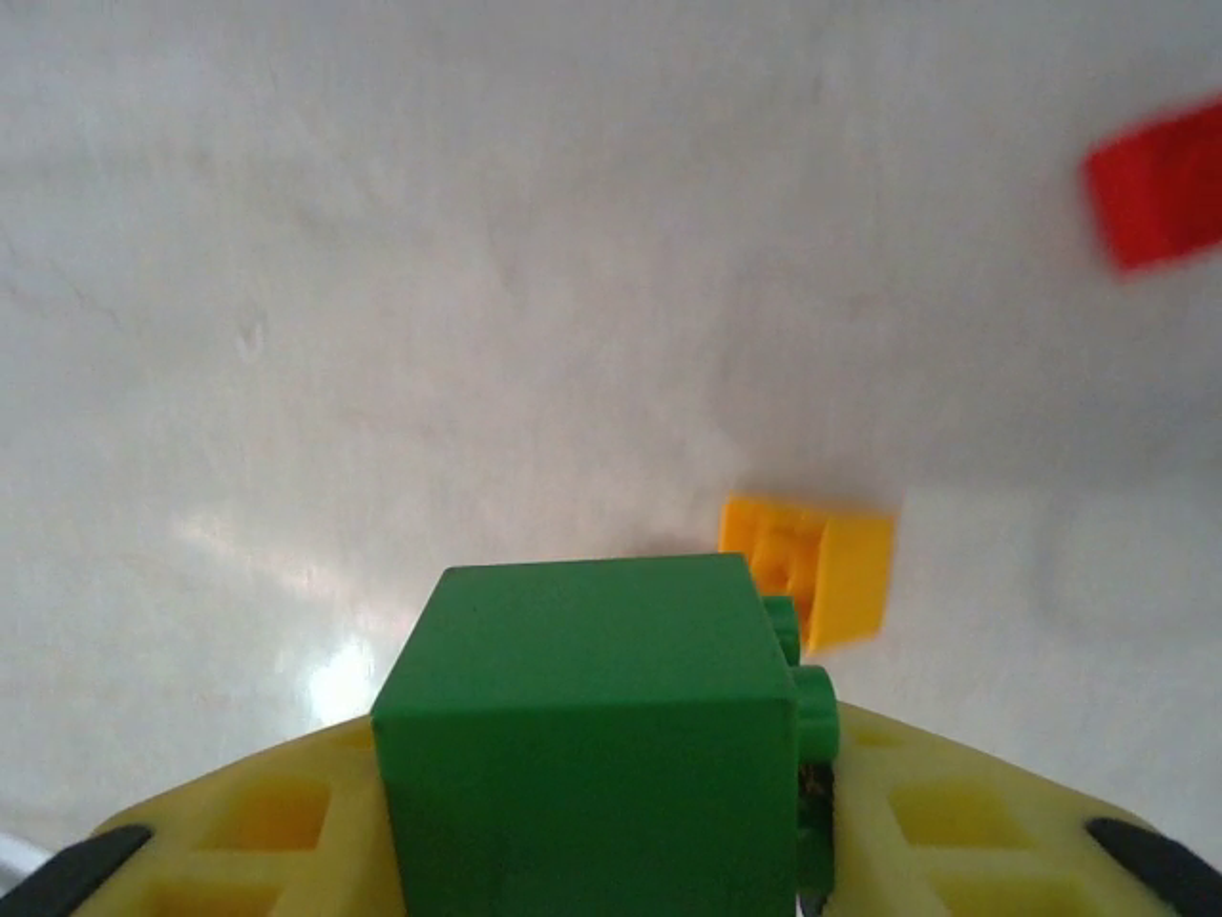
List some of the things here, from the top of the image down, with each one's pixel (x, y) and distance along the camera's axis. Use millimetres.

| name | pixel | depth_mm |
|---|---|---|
| red toy brick | [1156, 188] | 163 |
| orange toy brick | [835, 566] | 170 |

